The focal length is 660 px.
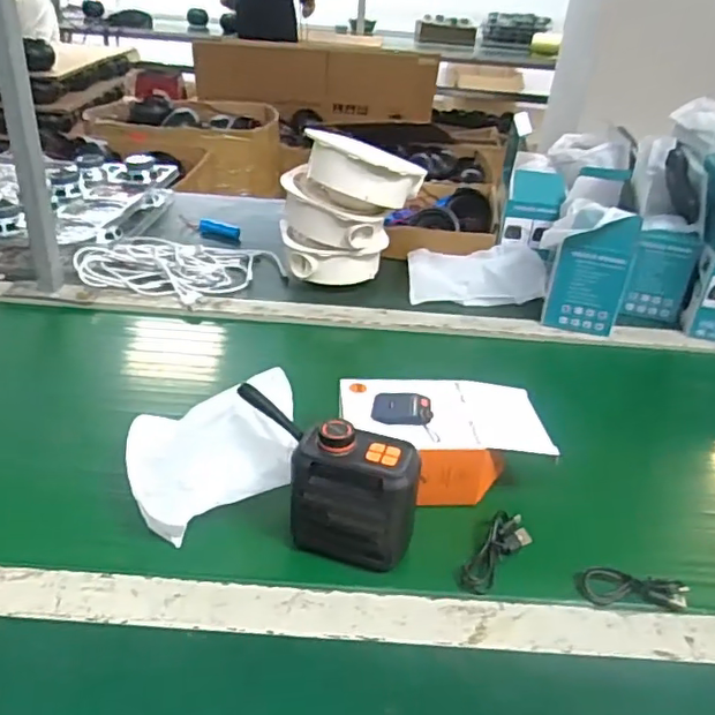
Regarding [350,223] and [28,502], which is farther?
[350,223]

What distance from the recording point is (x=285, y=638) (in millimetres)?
425

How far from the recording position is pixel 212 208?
3.772ft

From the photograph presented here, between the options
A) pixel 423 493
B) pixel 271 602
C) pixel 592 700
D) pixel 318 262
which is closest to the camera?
pixel 592 700

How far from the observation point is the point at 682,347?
844mm

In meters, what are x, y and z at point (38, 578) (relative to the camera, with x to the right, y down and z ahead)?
(-0.222, 0.154, 0.457)

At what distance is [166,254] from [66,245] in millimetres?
131

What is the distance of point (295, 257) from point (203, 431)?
1.242ft

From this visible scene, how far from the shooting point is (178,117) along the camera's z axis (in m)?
2.064

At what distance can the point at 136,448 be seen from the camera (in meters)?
0.529

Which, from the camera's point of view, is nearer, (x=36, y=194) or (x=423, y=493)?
(x=423, y=493)

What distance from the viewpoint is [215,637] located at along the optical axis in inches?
16.61

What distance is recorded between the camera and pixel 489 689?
1.344 ft

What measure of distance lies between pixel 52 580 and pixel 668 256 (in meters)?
0.785

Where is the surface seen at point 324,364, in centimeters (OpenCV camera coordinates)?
(-4.7, 1.1, 94.5)

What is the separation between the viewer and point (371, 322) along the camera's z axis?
0.843 metres

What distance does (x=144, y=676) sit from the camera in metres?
0.392

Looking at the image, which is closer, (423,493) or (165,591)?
(165,591)

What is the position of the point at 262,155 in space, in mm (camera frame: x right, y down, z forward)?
(-292, -622, 2017)

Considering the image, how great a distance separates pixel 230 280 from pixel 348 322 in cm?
18.5

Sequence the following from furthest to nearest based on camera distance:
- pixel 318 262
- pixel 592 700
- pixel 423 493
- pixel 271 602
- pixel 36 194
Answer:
1. pixel 318 262
2. pixel 36 194
3. pixel 423 493
4. pixel 271 602
5. pixel 592 700

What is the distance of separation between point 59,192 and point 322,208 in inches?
18.67

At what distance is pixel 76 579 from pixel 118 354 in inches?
18.05
